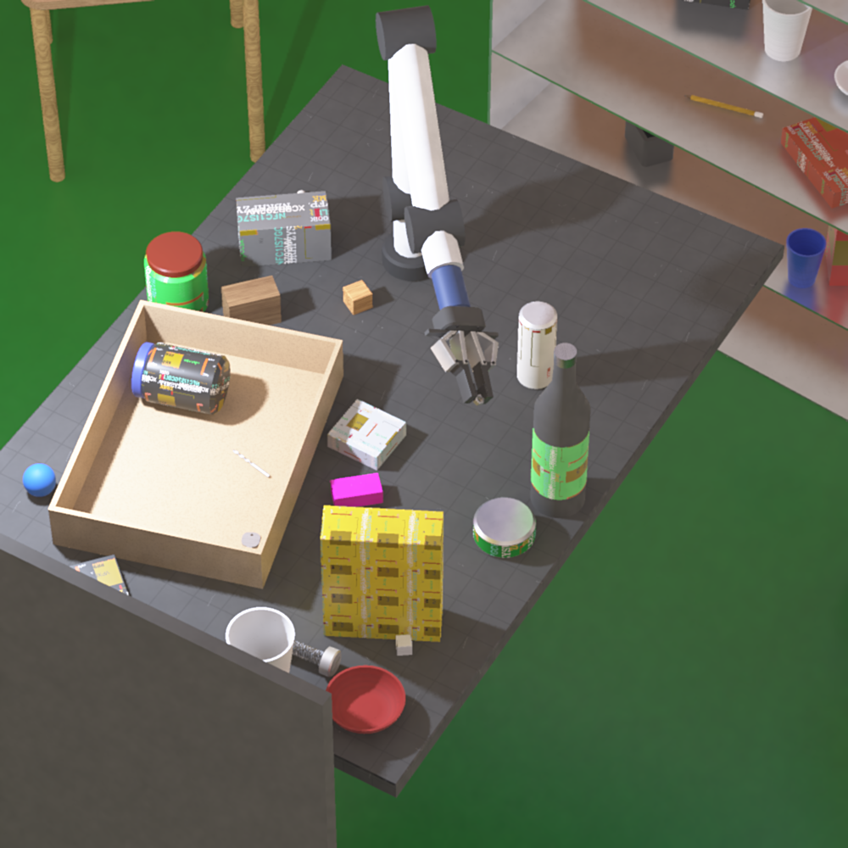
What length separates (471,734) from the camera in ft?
17.49

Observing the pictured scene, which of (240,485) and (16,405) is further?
(16,405)

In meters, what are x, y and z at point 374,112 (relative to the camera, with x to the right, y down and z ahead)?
(-0.076, -0.480, 5.036)

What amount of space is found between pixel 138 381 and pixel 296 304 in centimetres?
30.3

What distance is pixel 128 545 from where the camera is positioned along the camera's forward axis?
4.43 metres

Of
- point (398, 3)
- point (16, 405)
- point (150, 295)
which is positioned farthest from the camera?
point (398, 3)

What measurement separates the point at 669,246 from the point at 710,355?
209mm

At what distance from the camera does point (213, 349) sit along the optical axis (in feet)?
15.43

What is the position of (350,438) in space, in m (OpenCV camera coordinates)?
(-0.102, 0.021, 4.566)

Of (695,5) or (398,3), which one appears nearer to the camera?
(695,5)

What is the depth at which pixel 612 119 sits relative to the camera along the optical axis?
19.516ft

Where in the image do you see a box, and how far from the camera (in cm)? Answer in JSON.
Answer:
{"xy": [366, 434], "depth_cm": 457.2}

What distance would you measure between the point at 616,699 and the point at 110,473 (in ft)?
3.87

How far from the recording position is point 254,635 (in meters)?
4.29

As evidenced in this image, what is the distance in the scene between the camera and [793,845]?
17.031ft

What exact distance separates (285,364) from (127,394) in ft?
0.75

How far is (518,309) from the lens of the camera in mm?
4766

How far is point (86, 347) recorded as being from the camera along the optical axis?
5.88 meters
